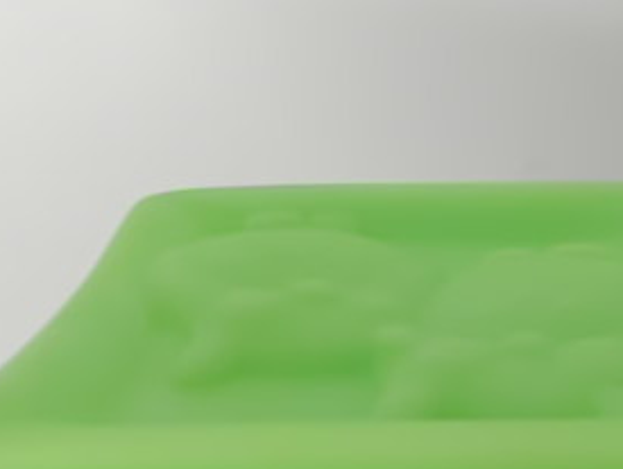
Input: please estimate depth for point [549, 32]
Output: 240 millimetres
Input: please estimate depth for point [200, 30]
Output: 249 millimetres
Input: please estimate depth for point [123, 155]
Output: 259 millimetres
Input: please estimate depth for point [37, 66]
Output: 255 millimetres
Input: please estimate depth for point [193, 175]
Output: 258 millimetres
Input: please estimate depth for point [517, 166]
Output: 251 millimetres
